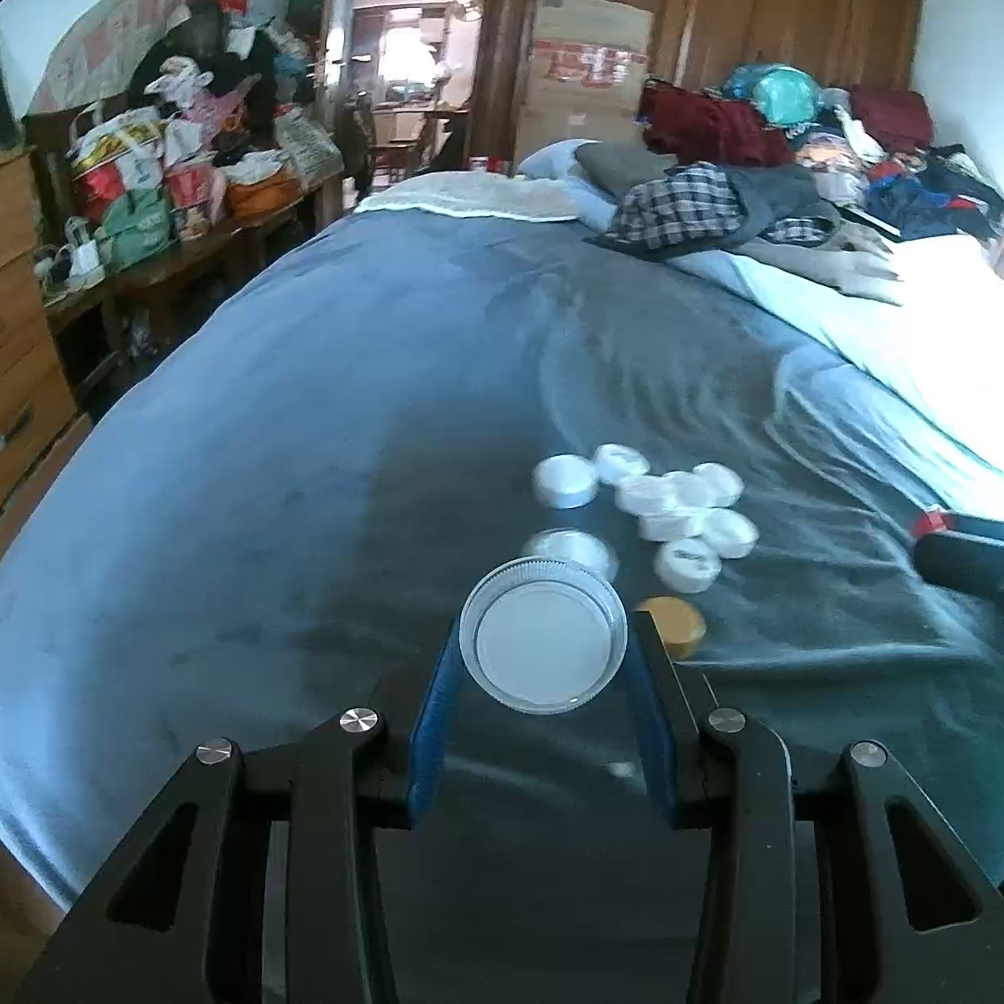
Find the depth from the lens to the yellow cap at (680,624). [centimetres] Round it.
around 20 centimeters
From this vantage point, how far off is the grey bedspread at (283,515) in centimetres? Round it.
around 23 centimeters
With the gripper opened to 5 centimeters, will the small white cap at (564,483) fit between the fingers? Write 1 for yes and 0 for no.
1
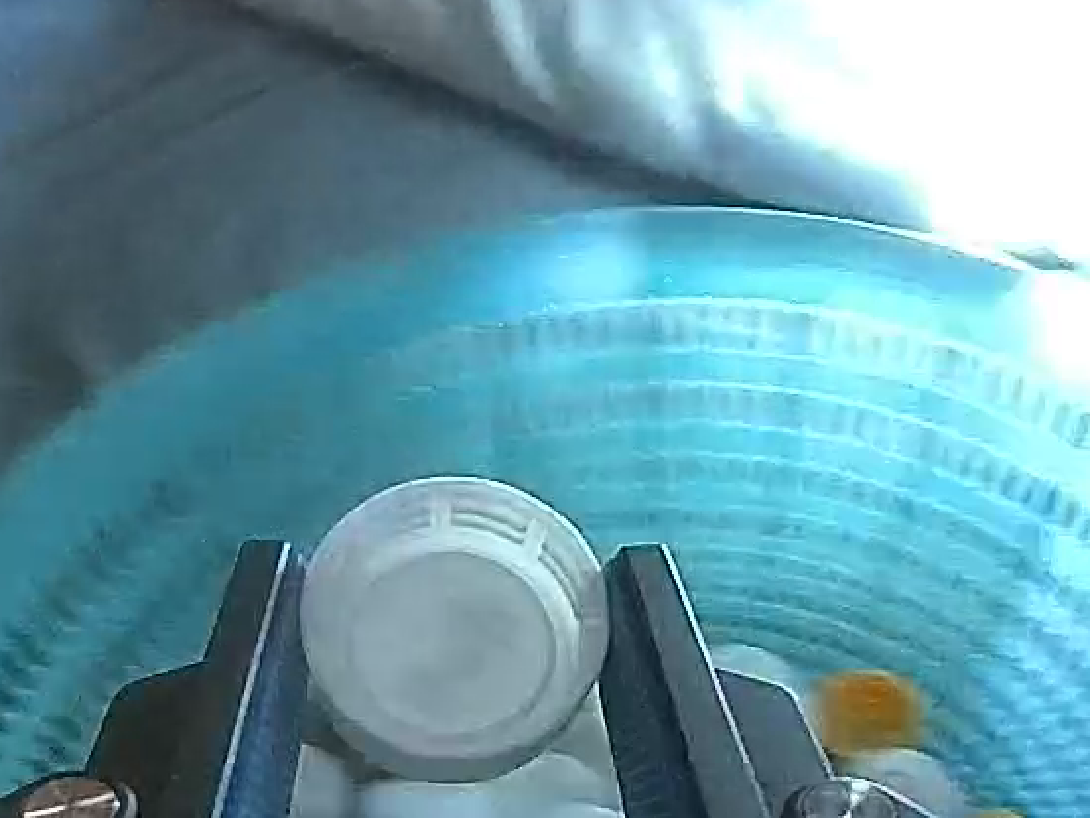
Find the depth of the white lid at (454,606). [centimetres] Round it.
around 11 centimeters
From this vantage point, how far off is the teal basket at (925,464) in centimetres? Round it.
around 31 centimeters
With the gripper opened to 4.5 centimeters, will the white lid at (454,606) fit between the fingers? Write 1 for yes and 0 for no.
1
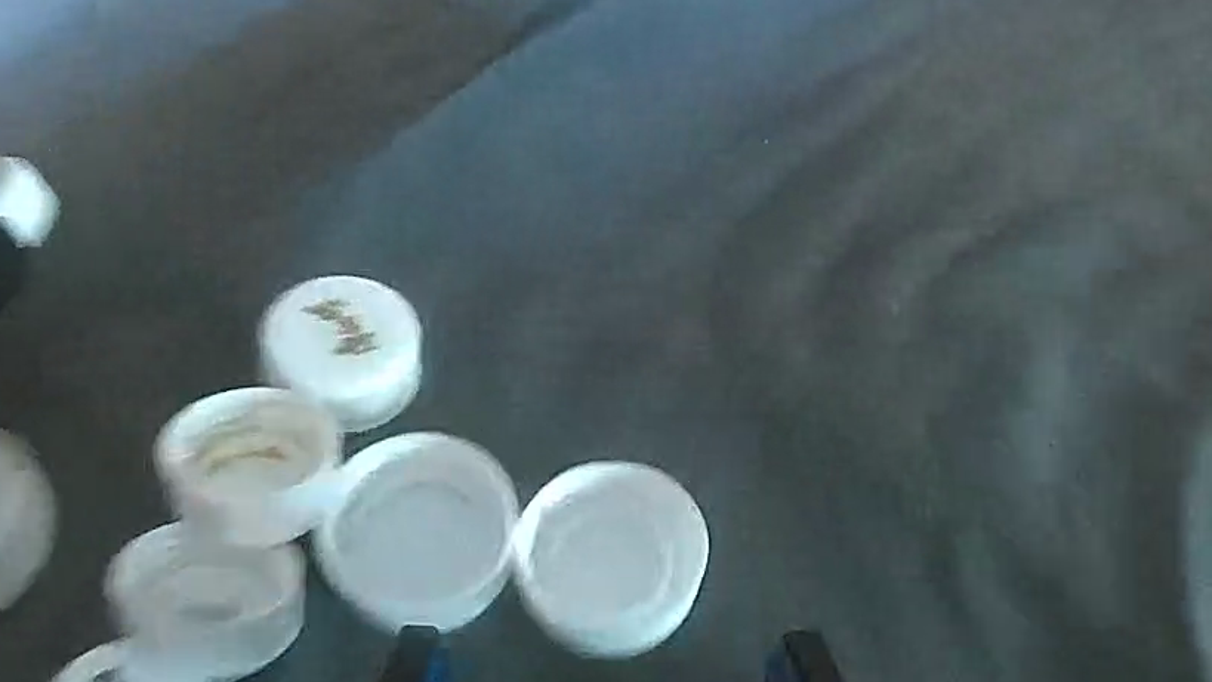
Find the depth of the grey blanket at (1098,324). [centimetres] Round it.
around 18 centimeters
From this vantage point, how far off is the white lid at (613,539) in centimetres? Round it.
around 14 centimeters
